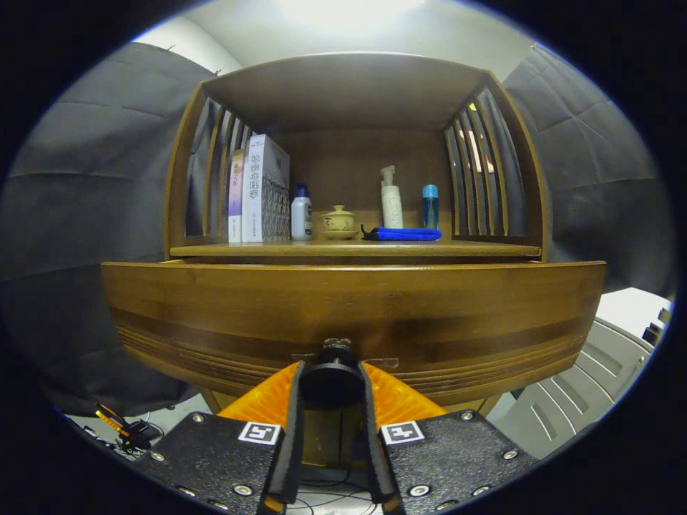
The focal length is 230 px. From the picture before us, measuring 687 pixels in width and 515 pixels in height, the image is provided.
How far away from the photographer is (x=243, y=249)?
279 millimetres

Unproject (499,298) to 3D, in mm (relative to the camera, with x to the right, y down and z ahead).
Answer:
(119, 34, 148)

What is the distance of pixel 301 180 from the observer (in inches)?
23.91

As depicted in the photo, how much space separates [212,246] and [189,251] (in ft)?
0.121

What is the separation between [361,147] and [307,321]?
587 millimetres

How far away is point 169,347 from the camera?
6.80 inches

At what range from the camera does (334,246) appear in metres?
0.271

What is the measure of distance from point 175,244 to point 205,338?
0.218 metres

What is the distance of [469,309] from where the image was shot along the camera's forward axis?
0.492 ft

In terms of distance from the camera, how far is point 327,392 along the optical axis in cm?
10.8

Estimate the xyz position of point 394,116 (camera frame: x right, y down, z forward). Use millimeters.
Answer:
(137, -419, 490)

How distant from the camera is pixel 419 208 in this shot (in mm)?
590

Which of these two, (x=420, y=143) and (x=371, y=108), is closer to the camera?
(x=371, y=108)

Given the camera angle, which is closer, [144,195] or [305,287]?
[305,287]

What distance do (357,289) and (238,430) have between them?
119 millimetres

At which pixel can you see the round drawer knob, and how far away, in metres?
(330, 383), 0.109 metres

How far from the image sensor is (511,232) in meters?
0.320

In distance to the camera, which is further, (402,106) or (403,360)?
(402,106)
